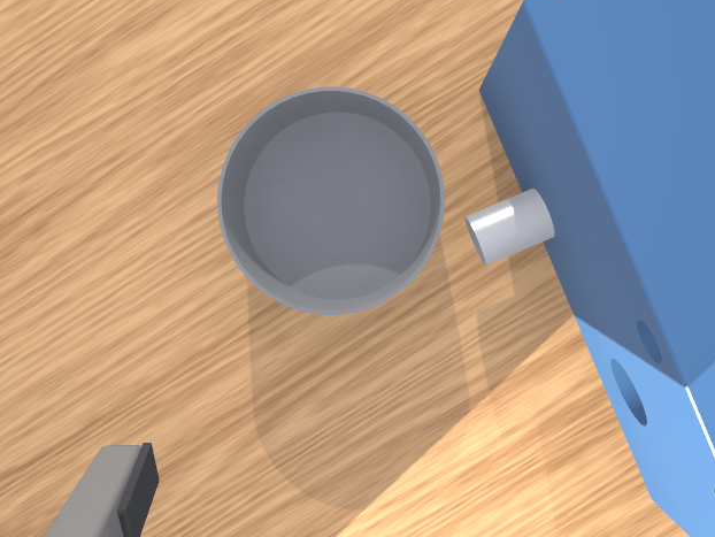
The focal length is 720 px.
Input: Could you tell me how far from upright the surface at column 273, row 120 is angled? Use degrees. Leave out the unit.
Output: 5
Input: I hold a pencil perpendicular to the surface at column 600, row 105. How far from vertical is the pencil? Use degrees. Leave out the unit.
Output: 0
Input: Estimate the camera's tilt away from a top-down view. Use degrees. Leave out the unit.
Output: 3
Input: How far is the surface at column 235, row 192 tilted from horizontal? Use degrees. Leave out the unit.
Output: 85
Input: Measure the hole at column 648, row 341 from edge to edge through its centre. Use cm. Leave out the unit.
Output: 1
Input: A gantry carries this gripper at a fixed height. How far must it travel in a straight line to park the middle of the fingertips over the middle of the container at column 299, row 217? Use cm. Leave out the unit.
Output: 6
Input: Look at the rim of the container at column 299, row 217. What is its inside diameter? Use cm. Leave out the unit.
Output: 6
